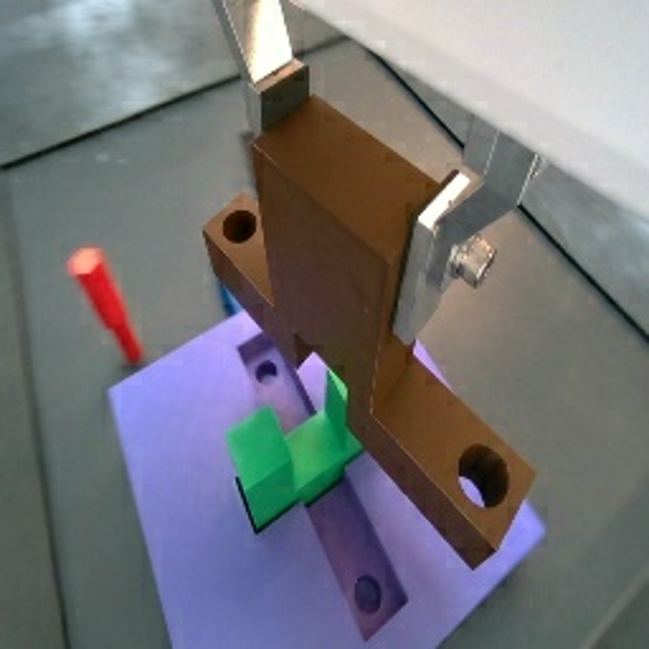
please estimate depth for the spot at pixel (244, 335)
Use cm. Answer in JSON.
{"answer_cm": 32.9}
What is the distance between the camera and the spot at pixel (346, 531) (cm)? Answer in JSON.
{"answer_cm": 28.2}
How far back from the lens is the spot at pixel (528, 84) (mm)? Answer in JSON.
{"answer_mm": 61}
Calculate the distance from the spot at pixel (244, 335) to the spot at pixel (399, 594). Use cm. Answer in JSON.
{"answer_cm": 18.4}
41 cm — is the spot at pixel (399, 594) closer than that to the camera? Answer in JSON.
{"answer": true}
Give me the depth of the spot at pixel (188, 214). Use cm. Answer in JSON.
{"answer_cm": 47.2}
